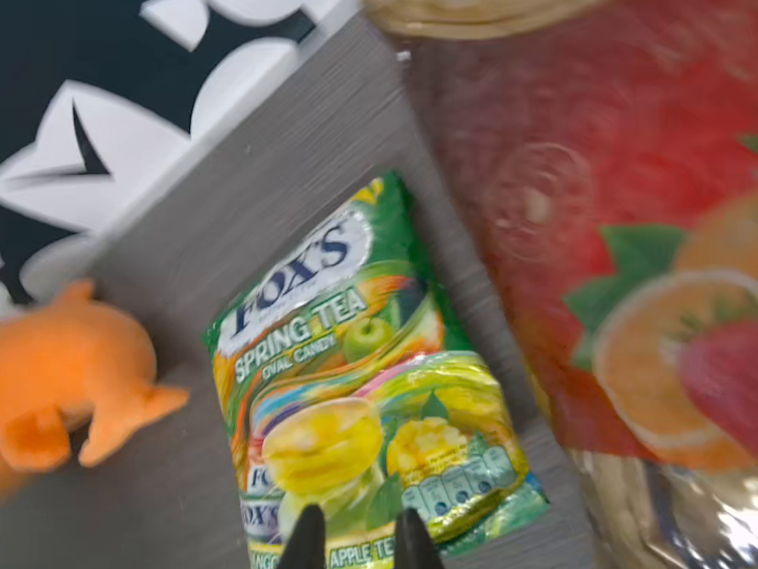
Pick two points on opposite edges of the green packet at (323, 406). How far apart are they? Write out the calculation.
Real size ≈ 11.9 cm
Endpoints: (231, 447), (469, 343)
Size in the image = √((469 - 231)² + (447 - 343)²) = 260 px
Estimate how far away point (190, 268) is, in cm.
30.0
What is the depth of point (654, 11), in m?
0.12
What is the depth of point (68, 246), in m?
0.37
